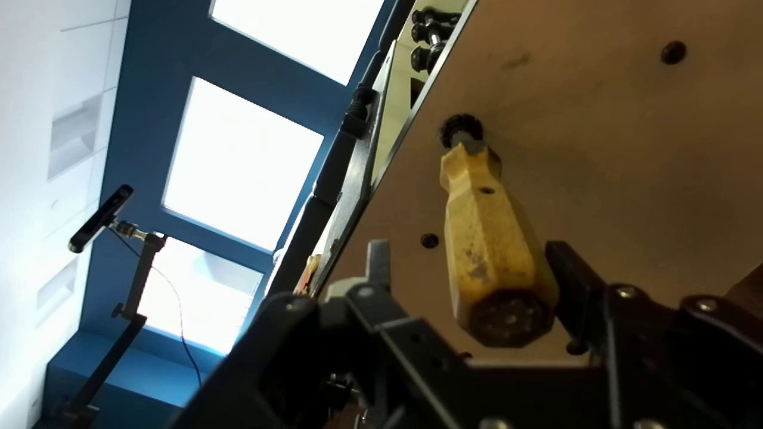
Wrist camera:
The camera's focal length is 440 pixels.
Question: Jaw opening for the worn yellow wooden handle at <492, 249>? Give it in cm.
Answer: 3.4 cm

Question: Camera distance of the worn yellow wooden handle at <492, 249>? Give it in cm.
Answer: 15.0 cm

